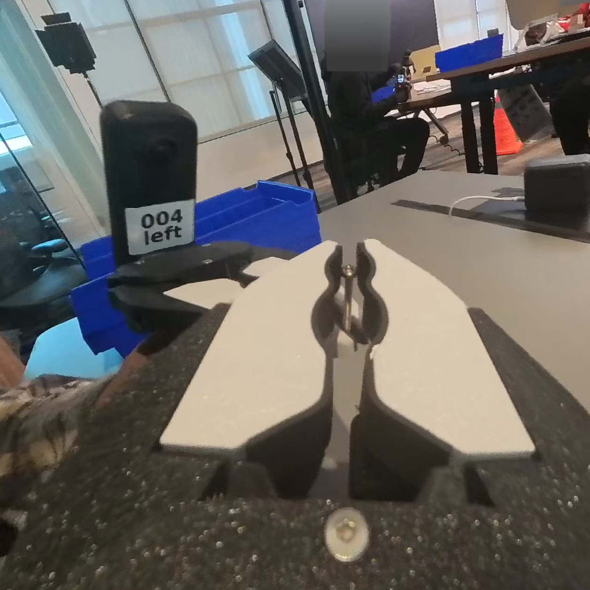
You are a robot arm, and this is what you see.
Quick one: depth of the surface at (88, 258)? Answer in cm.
Roughly 58.8 cm.

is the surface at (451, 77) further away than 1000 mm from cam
Yep.

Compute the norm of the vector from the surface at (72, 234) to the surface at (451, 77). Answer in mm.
Roughly 3884 mm.

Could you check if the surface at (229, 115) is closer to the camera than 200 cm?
Nope.

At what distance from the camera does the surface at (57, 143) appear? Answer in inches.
Roughly 157.9 in.

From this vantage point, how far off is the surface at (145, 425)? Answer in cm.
Roughly 7.2 cm.

